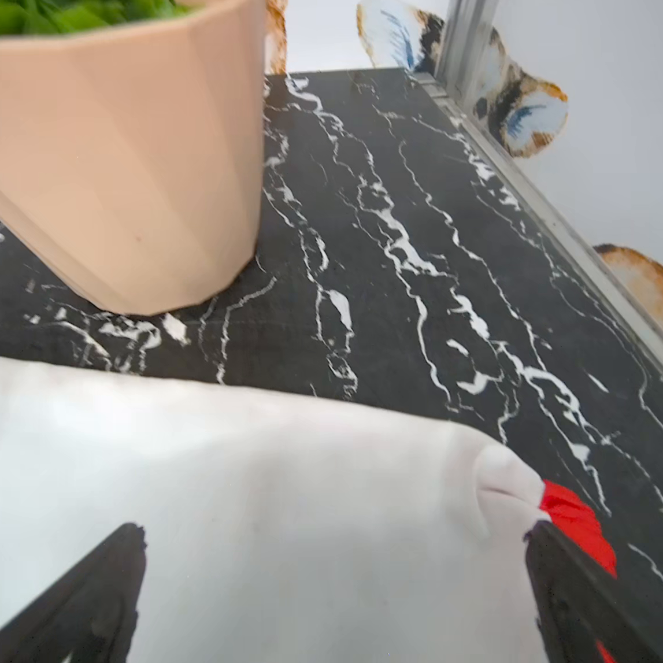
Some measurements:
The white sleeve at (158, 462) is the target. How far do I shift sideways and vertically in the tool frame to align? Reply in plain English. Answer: It's 72 mm left and 28 mm down in the gripper's frame.
